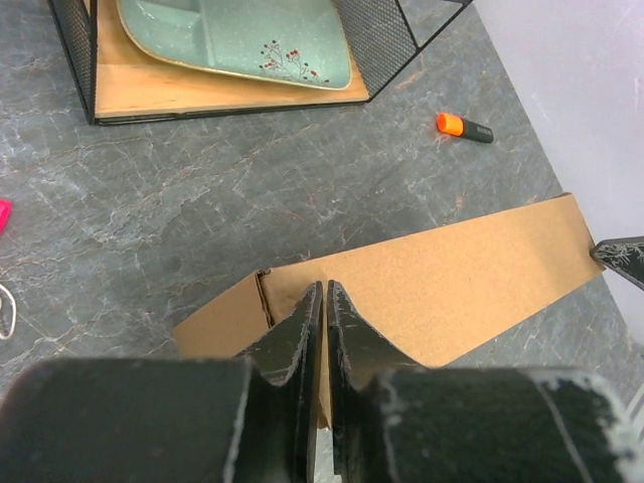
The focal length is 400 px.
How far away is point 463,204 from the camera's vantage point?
1.673 feet

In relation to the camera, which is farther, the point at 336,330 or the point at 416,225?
the point at 416,225

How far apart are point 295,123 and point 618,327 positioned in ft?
1.972

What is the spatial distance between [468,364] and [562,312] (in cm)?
21.8

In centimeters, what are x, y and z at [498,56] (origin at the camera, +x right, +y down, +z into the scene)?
(29.4, -32.0, 67.3)

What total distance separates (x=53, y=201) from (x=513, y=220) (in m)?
0.312

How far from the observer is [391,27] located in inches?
16.12

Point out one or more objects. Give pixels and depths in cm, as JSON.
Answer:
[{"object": "orange marker", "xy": [464, 125], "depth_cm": 53.3}]

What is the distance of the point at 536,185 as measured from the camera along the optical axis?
0.618m

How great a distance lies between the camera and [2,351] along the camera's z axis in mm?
241

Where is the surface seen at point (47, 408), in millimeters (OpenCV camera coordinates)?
(-23, 14, 32)

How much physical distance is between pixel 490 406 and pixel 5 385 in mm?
302

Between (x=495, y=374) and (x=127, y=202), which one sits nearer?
(x=495, y=374)

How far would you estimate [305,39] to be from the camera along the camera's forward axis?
41.0cm

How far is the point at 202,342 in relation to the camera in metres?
0.233

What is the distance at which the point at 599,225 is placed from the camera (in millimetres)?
661

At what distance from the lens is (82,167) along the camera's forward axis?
0.961 feet
